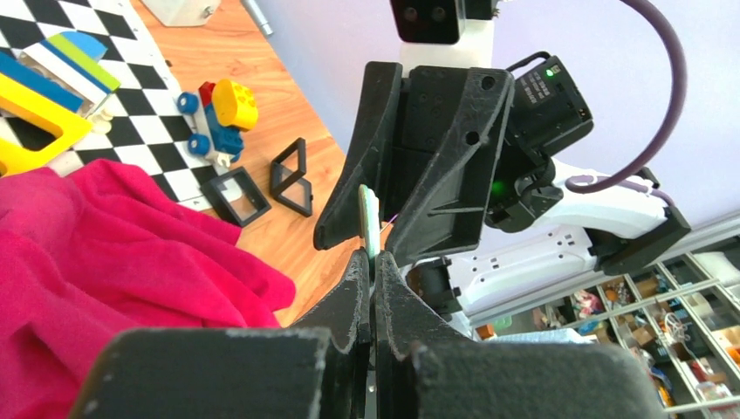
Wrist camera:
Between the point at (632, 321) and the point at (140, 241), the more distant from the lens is the point at (632, 321).
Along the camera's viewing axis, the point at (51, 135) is 34 cm out.
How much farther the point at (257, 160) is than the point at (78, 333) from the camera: 39 cm.
